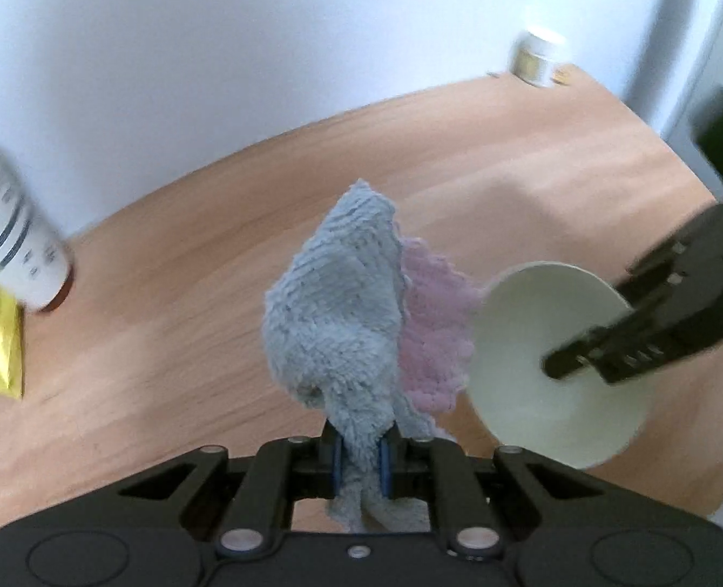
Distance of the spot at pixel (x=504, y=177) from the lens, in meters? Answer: About 0.328 meters.
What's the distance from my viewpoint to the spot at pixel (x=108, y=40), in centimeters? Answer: I'd say 20.5 centimeters.
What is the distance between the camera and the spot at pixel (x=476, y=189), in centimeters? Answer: Approximately 32.4 centimeters.
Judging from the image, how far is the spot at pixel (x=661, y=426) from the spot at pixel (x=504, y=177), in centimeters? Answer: Roughly 24.1 centimeters.
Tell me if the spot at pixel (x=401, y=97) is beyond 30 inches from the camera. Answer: No
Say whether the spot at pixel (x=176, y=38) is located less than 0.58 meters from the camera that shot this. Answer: Yes
